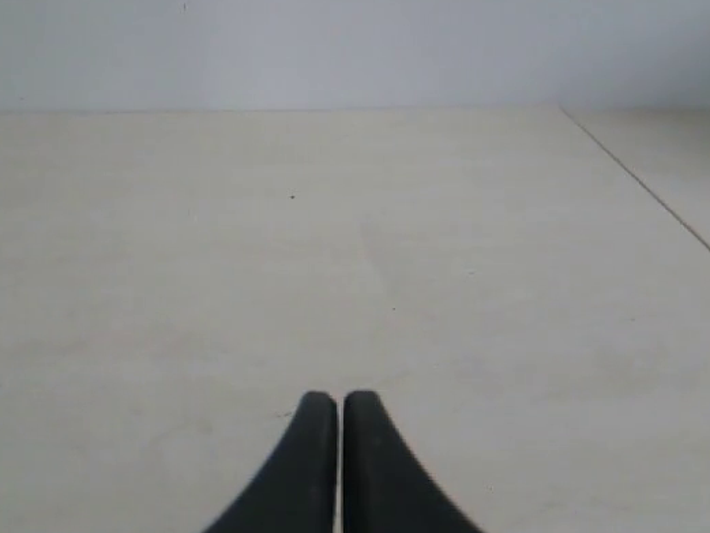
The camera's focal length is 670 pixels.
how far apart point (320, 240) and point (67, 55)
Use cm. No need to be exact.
About 31 cm

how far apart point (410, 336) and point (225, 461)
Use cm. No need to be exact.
About 13 cm

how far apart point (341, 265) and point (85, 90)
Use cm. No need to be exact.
About 33 cm

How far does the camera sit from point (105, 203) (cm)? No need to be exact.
About 49 cm

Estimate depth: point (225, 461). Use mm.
About 309 mm

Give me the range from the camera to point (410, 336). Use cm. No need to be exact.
About 39 cm

